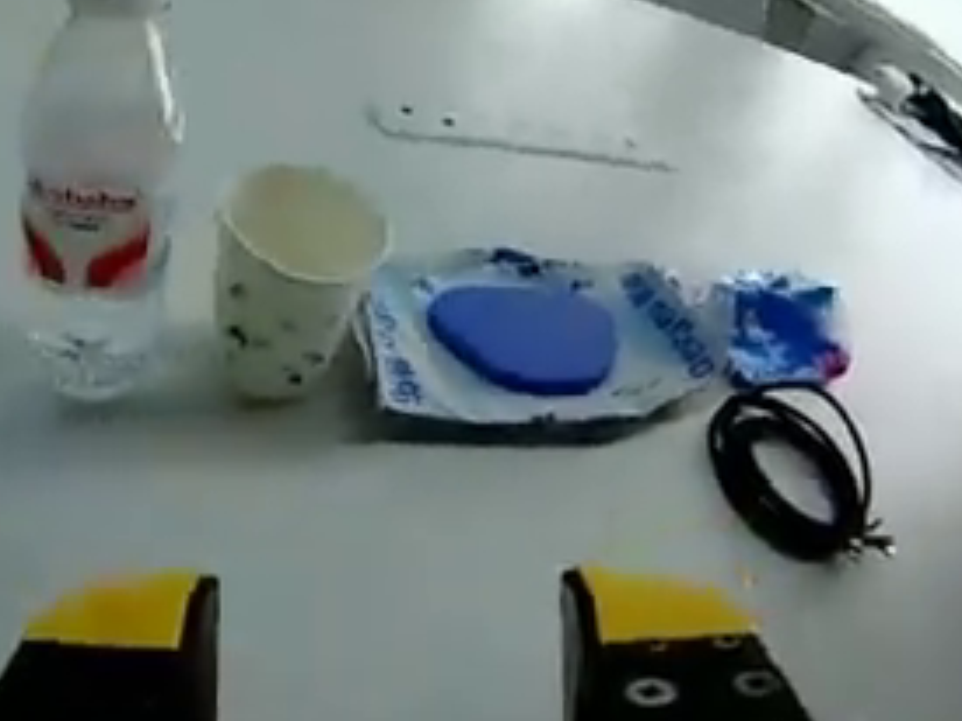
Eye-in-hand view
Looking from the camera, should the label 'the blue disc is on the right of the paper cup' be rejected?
No.
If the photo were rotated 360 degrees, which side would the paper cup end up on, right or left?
Left.
